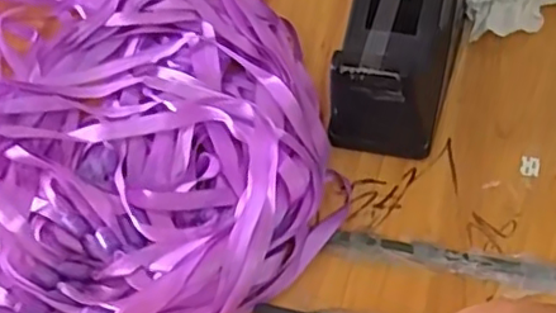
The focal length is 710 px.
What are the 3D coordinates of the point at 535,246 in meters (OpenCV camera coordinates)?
(0.135, 0.047, 0.356)

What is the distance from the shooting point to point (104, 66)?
0.482 m

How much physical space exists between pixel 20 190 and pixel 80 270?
60 millimetres

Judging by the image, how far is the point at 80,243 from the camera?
390 millimetres

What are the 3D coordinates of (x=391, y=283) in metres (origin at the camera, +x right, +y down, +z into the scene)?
(0.059, 0.066, 0.361)

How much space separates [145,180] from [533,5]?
262mm

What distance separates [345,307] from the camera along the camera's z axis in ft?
1.189

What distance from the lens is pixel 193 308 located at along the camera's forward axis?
0.356 m

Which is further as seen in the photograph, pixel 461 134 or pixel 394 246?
pixel 461 134

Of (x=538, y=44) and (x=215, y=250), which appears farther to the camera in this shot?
(x=538, y=44)

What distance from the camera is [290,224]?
370mm

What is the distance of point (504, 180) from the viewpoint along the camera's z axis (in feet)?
1.251

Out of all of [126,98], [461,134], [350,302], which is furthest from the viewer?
[126,98]

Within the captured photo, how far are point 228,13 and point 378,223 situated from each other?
0.562ft

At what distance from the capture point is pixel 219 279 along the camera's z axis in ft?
1.172

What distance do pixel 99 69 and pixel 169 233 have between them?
5.83 inches

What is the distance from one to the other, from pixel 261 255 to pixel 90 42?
21.1 cm

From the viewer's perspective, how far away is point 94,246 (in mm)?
388

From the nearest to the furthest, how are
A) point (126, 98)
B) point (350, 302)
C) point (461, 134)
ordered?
point (350, 302) → point (461, 134) → point (126, 98)

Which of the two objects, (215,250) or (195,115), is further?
(195,115)

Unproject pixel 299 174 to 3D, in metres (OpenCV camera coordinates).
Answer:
(0.012, 0.009, 0.376)

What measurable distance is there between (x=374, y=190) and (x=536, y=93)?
0.117 meters

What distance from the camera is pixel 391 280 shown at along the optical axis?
362mm
